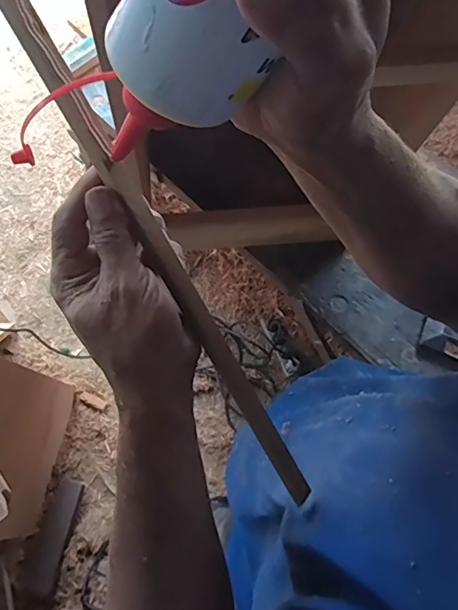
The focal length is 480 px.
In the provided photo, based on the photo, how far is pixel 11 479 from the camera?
127.8 centimetres

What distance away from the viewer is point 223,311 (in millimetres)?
1511

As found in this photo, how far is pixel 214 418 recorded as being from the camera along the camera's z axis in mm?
1435

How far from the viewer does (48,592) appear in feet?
4.361

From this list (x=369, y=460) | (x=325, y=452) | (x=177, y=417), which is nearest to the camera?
(x=177, y=417)

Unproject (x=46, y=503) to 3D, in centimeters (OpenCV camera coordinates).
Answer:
(-49.6, 52.6, 133.5)

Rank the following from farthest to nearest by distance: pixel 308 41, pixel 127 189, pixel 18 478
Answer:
pixel 18 478
pixel 127 189
pixel 308 41

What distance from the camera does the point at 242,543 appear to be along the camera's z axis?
0.495 m

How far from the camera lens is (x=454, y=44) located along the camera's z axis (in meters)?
0.527

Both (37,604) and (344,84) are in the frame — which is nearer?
(344,84)

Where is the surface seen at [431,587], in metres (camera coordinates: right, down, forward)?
(0.099, 0.137, 0.264)

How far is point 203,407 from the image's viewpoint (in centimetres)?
143.9

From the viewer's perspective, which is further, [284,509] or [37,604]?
[37,604]

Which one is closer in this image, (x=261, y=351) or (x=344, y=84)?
(x=344, y=84)

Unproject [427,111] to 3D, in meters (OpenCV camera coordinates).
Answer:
(0.260, -0.256, 0.620)

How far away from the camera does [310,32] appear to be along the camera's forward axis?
0.139 metres

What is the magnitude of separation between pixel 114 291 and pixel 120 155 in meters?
0.072

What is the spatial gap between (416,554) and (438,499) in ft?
0.114

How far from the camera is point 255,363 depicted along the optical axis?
4.820ft

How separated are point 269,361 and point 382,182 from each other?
48.04 inches

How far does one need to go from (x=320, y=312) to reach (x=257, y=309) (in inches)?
18.23

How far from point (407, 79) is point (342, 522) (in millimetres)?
506

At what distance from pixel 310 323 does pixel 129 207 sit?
2.756ft
